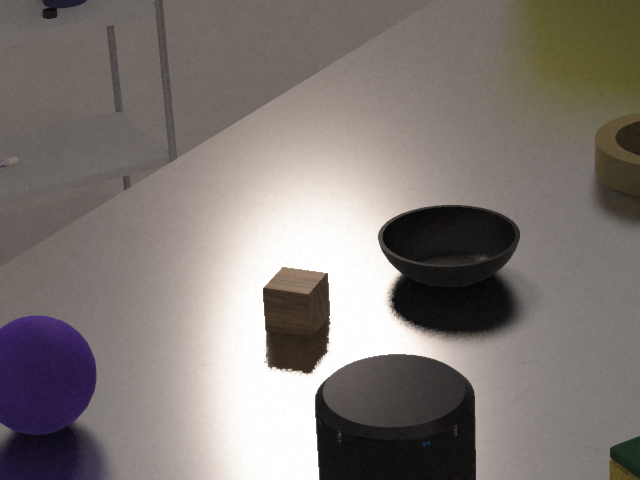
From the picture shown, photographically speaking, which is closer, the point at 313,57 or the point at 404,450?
the point at 404,450

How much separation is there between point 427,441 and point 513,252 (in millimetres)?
363

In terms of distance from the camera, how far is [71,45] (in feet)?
12.723

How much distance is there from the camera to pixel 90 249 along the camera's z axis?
4.056 feet

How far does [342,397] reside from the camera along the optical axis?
82.9 cm

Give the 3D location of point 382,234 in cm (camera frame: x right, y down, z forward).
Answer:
(4.0, -0.4, 117.2)

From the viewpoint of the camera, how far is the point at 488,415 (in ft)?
3.337

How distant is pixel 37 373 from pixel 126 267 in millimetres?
232

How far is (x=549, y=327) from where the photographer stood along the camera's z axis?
1.105 metres

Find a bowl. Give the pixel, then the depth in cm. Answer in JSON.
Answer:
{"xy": [449, 244], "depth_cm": 120.1}

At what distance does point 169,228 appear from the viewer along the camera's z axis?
126.0cm

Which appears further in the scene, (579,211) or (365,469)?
(579,211)

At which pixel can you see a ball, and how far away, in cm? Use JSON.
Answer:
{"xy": [43, 375], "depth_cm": 98.5}

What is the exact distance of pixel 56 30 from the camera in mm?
2517

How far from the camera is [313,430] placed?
39.85 inches

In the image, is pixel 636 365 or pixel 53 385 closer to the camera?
pixel 53 385

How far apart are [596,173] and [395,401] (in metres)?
0.522

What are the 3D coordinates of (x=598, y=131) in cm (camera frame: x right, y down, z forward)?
(20.2, -7.9, 131.5)

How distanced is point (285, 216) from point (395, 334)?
19.1cm
